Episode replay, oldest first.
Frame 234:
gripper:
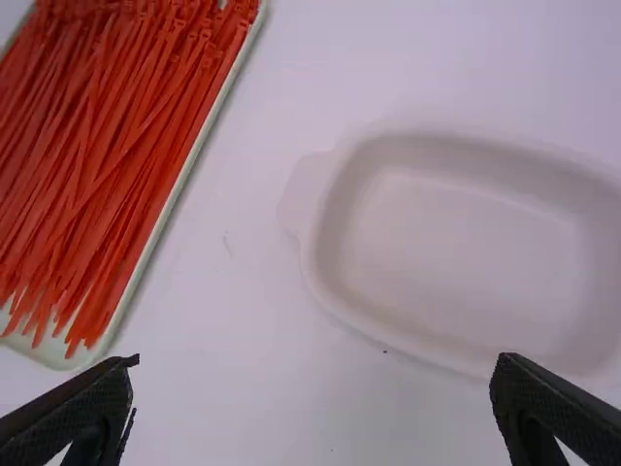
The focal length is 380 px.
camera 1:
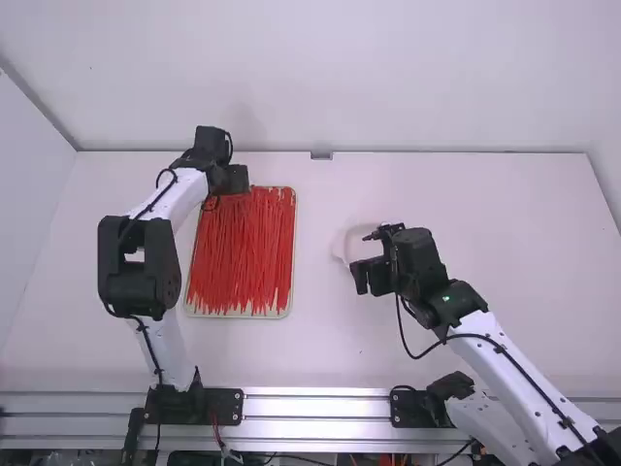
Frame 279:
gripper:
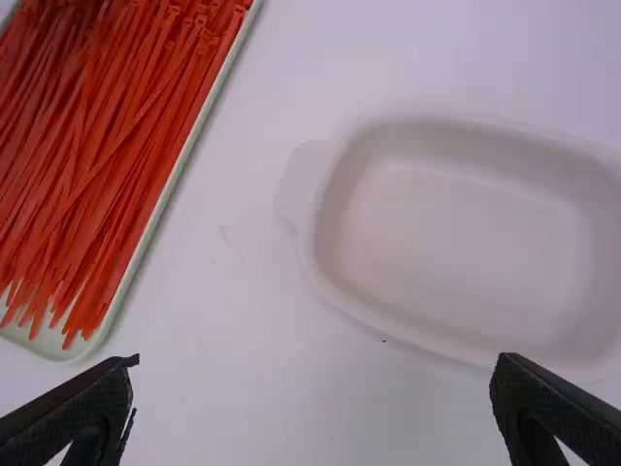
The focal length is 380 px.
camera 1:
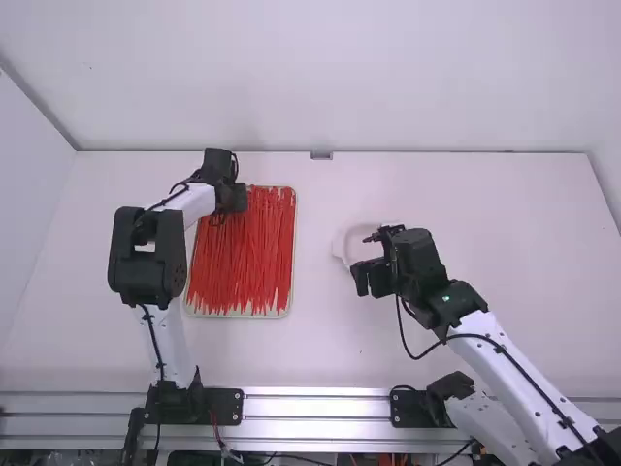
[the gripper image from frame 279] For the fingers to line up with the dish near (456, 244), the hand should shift 96 mm right.
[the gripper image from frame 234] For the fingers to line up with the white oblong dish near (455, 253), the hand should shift 96 mm right.
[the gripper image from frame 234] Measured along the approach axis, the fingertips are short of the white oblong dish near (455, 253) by 157 mm.
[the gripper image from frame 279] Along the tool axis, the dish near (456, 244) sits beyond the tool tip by 159 mm.
